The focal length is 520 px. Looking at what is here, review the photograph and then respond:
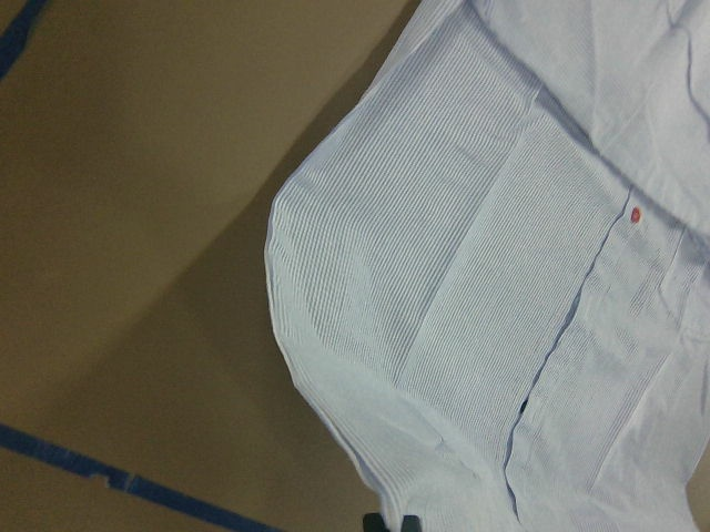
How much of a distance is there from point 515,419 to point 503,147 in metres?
0.204

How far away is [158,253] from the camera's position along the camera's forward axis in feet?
0.915

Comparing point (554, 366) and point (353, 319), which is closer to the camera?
point (353, 319)

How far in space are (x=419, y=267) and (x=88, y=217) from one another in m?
0.196

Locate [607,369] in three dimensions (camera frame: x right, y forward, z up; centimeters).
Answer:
(21.6, 44.2, -8.6)

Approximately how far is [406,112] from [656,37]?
0.825 ft

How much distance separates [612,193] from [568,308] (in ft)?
0.335

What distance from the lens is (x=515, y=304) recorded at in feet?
1.263

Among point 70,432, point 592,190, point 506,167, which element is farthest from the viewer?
point 592,190

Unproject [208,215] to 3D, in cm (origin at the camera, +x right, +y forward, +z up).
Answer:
(-8.3, 28.9, 3.0)

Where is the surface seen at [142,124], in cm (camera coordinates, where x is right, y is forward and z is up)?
(-11.0, 26.7, 7.5)

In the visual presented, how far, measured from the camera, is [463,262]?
0.358 meters

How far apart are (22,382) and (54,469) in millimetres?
48

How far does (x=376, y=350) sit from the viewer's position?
32.7cm

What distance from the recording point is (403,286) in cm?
33.6

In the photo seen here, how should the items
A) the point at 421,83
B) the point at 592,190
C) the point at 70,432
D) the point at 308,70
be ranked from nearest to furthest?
the point at 70,432 → the point at 308,70 → the point at 421,83 → the point at 592,190

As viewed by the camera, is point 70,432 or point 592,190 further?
point 592,190

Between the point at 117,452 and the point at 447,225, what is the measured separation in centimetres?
24.1

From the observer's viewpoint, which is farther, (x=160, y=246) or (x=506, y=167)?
(x=506, y=167)

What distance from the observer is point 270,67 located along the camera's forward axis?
0.974 feet

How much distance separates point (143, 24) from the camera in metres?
0.261

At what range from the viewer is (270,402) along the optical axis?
0.311 m

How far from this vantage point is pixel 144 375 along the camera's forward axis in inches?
11.10
